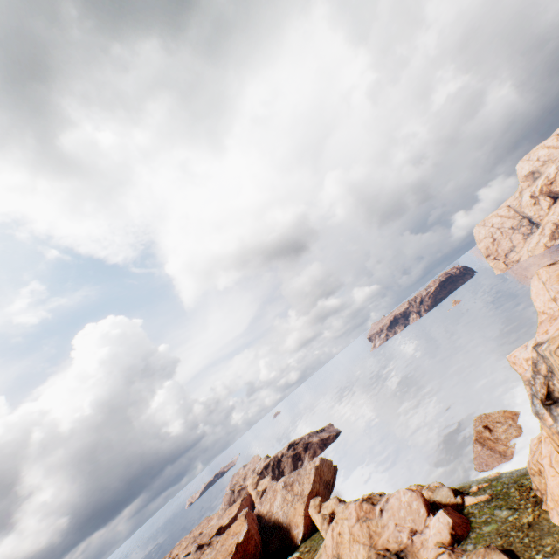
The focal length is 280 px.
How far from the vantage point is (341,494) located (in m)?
70.9

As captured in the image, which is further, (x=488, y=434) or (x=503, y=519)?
(x=488, y=434)

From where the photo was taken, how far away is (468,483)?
45156 mm

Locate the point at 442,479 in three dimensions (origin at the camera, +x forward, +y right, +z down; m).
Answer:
(50.56, 29.47, 36.26)

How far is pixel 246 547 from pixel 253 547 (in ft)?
8.76

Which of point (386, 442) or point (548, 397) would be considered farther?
point (386, 442)

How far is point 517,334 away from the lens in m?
77.9

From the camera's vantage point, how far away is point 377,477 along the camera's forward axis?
217 ft

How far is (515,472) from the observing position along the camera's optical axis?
4044 centimetres

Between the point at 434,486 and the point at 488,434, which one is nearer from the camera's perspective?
the point at 434,486

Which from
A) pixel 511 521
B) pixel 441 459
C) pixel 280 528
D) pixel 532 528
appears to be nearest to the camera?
pixel 532 528

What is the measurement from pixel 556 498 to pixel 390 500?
21.1 metres

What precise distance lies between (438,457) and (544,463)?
32713 millimetres

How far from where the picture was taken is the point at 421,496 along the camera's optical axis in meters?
39.9

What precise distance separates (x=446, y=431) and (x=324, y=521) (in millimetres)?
32601

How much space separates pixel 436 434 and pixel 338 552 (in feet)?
120

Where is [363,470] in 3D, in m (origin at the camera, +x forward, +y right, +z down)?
(73.81, 22.26, 50.40)

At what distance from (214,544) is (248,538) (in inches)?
763

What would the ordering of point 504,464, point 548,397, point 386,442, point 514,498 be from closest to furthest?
1. point 548,397
2. point 514,498
3. point 504,464
4. point 386,442

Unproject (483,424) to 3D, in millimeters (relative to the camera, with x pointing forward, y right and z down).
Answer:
(52781, 38514, 27463)

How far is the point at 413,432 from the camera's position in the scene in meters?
72.2

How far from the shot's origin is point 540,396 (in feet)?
63.4

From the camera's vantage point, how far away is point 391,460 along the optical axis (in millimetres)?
68125
